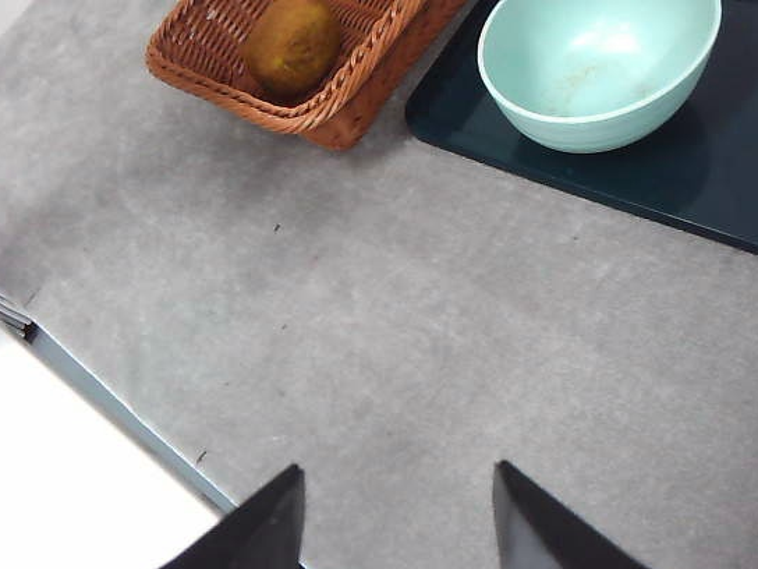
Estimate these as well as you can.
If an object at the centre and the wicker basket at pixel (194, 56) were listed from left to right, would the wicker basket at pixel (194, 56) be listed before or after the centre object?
before
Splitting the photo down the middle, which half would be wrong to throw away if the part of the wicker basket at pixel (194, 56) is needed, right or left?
left
